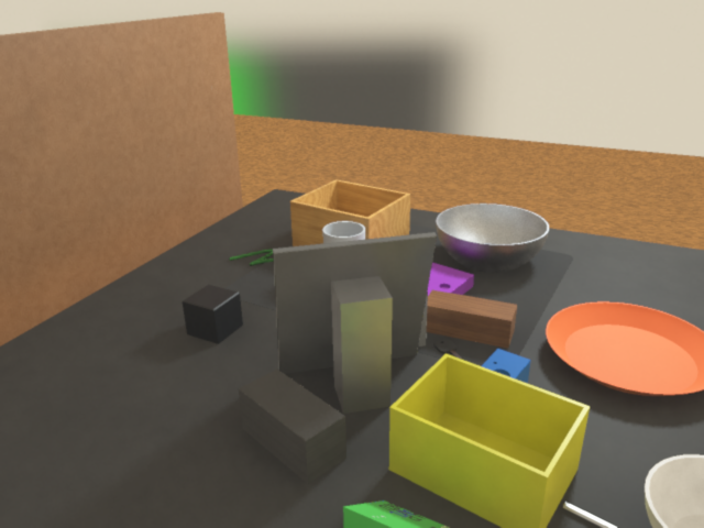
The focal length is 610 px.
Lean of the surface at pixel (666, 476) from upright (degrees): 18
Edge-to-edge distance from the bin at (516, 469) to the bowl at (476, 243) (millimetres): 299
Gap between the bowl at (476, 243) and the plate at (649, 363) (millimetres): 120
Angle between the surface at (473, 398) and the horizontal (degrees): 90
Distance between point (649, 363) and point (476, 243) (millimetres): 273
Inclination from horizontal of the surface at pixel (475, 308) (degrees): 1
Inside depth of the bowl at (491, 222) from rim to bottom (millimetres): 56
